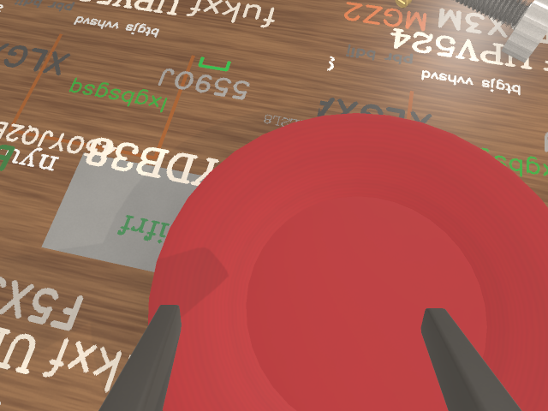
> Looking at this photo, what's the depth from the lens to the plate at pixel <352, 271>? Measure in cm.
Its depth is about 19.6 centimetres.
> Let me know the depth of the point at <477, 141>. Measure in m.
It's roughly 0.225 metres from the lens.
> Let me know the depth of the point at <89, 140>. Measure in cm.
I'd say 23.1 centimetres.
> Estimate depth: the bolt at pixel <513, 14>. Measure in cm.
That's 22.9 centimetres.
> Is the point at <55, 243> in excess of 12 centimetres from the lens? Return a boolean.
true
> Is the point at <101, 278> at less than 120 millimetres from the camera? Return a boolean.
false
